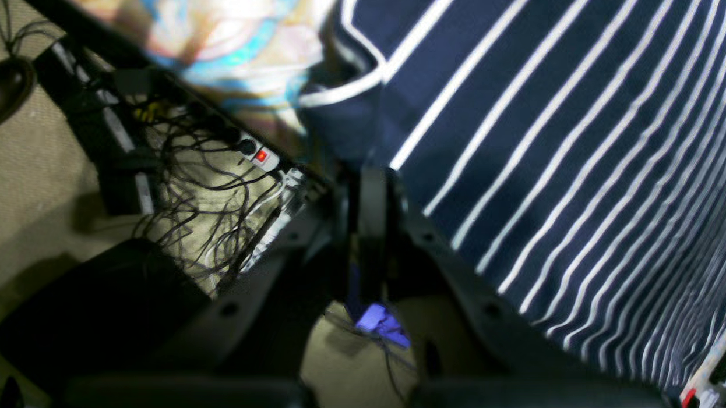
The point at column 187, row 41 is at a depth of 10cm.
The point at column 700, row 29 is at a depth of 19cm.
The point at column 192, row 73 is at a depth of 10cm.
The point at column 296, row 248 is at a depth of 8cm.
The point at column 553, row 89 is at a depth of 16cm.
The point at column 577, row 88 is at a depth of 17cm.
